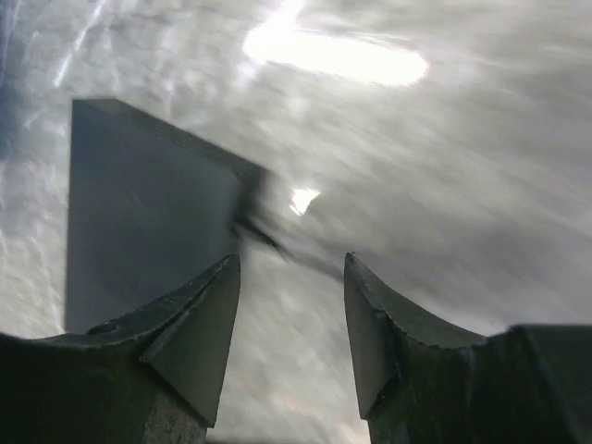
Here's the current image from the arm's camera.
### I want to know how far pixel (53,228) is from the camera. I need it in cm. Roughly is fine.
Approx. 25 cm.

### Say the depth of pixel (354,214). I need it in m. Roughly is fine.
Approx. 0.16 m.

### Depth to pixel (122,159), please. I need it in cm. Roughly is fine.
Approx. 17 cm.

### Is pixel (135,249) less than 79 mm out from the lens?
No.

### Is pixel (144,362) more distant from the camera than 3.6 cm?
Yes.

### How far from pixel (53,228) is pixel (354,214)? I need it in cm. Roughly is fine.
Approx. 22 cm.

